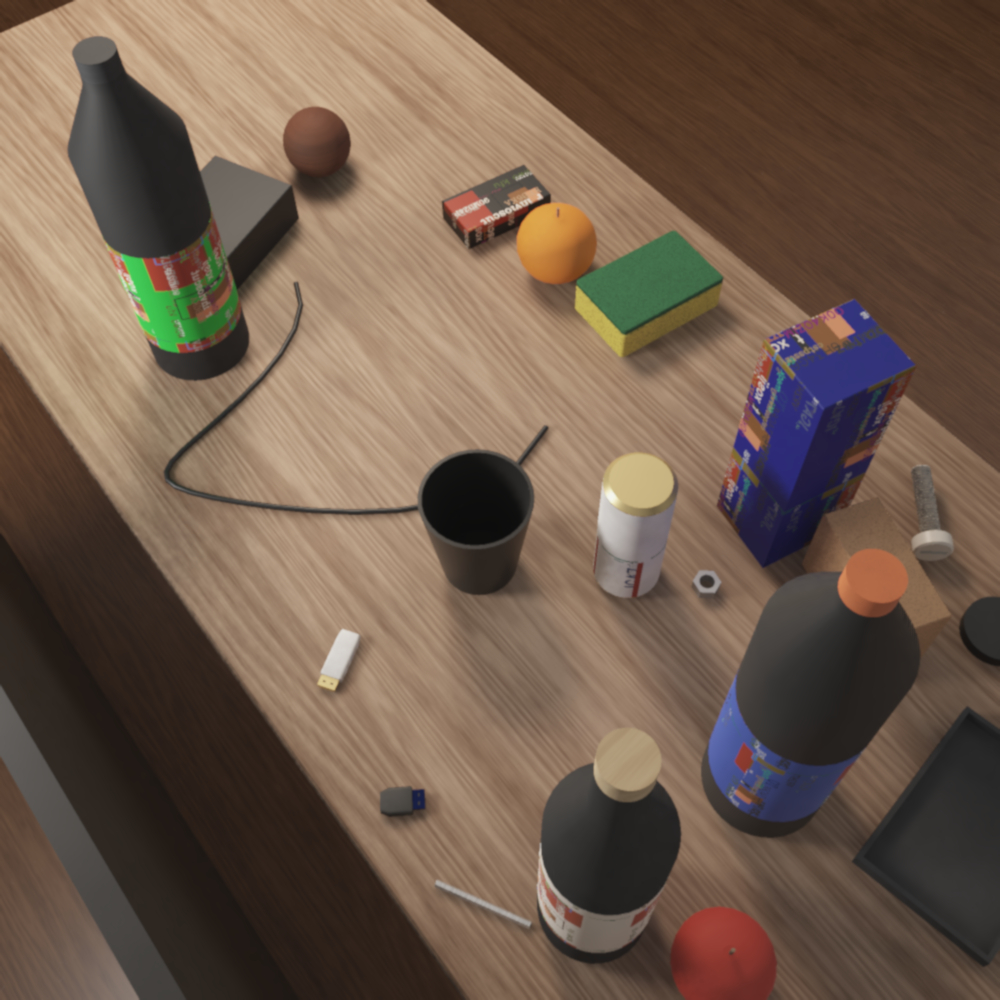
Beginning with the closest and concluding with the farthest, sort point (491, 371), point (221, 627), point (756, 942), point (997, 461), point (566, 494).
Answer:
1. point (756, 942)
2. point (221, 627)
3. point (566, 494)
4. point (491, 371)
5. point (997, 461)

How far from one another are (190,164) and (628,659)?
49.8 cm

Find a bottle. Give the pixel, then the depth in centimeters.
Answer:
(606,850), 58.3 centimeters

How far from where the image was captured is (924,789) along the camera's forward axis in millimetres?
820

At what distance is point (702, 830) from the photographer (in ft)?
2.656

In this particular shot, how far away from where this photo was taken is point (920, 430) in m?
0.986

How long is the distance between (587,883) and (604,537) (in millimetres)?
300

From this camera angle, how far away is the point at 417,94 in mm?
1221

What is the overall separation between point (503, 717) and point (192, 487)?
332mm

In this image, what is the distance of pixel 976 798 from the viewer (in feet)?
2.676

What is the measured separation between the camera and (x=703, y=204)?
2.254 m

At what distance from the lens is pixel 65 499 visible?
1916 mm

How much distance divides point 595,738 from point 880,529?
0.260 metres

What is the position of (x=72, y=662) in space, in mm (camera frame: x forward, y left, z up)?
(1501, 559, -212)

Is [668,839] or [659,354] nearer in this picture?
[668,839]

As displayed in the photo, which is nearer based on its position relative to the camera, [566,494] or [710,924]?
[710,924]

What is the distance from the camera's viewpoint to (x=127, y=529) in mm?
1884

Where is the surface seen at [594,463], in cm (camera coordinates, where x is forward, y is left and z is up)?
(97.2, -8.0, 3.1)

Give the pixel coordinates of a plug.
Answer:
(339,660)
